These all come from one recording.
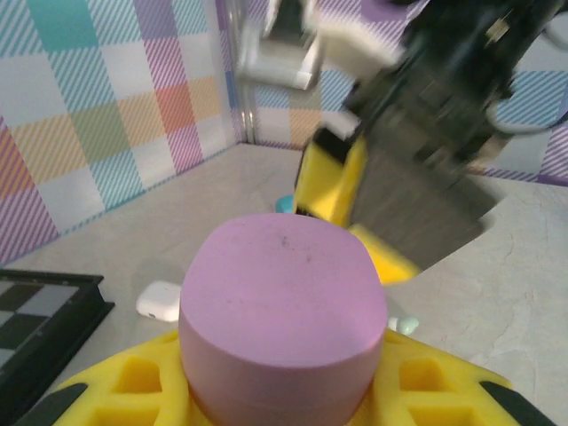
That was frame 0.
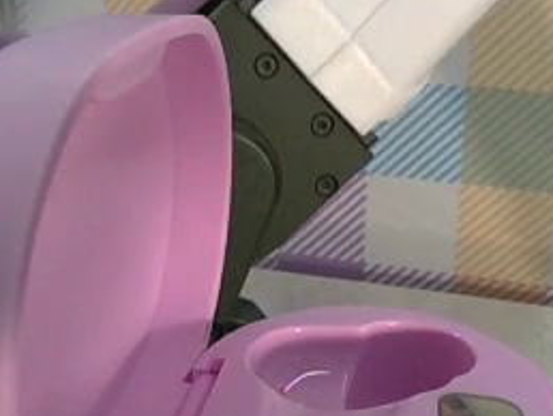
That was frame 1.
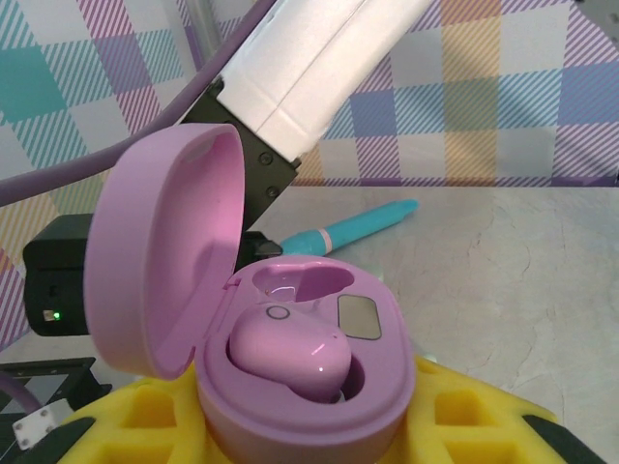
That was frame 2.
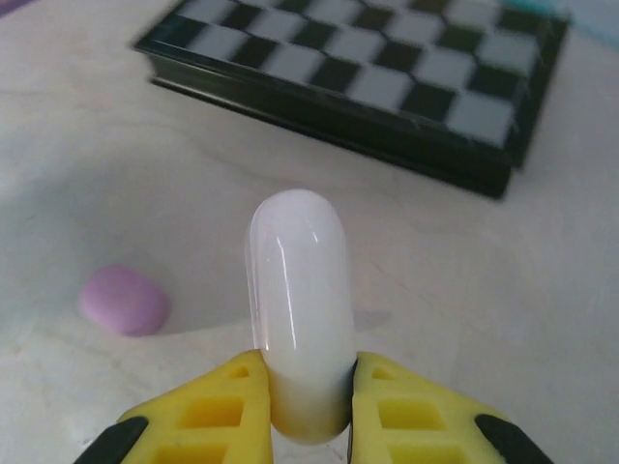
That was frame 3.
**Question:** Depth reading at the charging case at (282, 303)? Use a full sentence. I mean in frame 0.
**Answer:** In camera coordinates, the charging case at (282, 303) has a depth of 0.059m.

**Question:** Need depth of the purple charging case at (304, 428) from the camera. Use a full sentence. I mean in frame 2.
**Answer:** The image puts the purple charging case at (304, 428) at a depth of 0.053m.

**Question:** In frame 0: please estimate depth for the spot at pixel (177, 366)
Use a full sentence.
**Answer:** The camera sees the spot at pixel (177, 366) at a depth of 0.065m.

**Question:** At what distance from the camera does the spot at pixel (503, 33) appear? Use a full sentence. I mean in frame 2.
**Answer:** The camera sees the spot at pixel (503, 33) at a depth of 0.586m.

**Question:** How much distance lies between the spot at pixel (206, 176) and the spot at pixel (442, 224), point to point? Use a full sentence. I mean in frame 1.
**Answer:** Taking depth into account, the spot at pixel (206, 176) and the spot at pixel (442, 224) are 0.693m apart.

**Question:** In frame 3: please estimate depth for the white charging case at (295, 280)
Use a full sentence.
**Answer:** The camera depth at the white charging case at (295, 280) is 0.078m.

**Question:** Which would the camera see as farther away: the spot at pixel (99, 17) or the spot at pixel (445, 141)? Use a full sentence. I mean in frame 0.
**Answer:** Between the spot at pixel (99, 17) and the spot at pixel (445, 141), the one lying at greater depth is the spot at pixel (99, 17).

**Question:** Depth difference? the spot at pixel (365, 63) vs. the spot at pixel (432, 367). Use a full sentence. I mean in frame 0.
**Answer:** The spot at pixel (365, 63) is farther from the camera than the spot at pixel (432, 367) by 0.107m.

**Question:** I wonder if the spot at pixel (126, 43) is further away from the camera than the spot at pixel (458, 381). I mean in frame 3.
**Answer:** yes

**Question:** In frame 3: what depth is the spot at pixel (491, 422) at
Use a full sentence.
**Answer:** In camera coordinates, the spot at pixel (491, 422) has a depth of 0.061m.

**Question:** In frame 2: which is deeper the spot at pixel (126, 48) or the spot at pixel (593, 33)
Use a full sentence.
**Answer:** Ranking the spot at pixel (126, 48) and the spot at pixel (593, 33) by depth, the farther comes out as the spot at pixel (126, 48).

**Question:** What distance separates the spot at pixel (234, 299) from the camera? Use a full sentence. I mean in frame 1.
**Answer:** Relative to the camera, the spot at pixel (234, 299) sits at a depth of 0.228m.

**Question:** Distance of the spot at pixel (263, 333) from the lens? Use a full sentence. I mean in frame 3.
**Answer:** The distance between the camera and the spot at pixel (263, 333) comes out to 0.083m.

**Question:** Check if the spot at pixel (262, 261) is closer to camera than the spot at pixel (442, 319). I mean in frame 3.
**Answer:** yes

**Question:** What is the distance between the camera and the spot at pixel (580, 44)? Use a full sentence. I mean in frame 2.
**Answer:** The distance between the lens and the spot at pixel (580, 44) is 0.551m.

